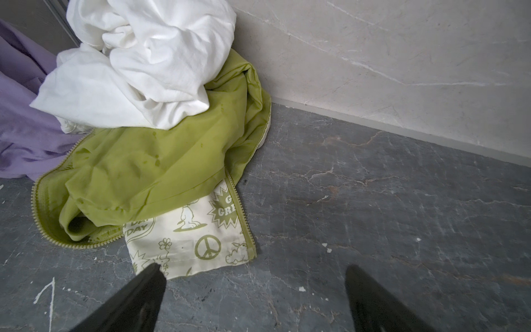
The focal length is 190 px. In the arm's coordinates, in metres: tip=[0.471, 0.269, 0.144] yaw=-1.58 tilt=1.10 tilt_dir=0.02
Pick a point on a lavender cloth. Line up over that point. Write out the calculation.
Lavender cloth: at (36, 145)
Where the gripper would land: (258, 291)
Error right in the picture: about -0.307 m
Error up in the picture: about 0.160 m
Picture right, in the arm's axes = (cos(yaw), sin(yaw)) = (cos(-1.58), sin(-1.58)) = (-0.009, -1.000)
Picture up, in the arm's axes = (-sin(yaw), cos(yaw)) = (1.000, -0.009)
Move = error right * picture right + error up * picture up = -0.307 * (-0.009, -1.000) + 0.160 * (1.000, -0.009) = (0.163, 0.306) m
Goal = tip + move = (0.471, 0.269) + (0.163, 0.306) = (0.634, 0.575) m
Distance to move = sqrt(0.163^2 + 0.306^2) = 0.347 m
Lined up to begin with (within 0.02 m)? 0.347 >= 0.02, so no
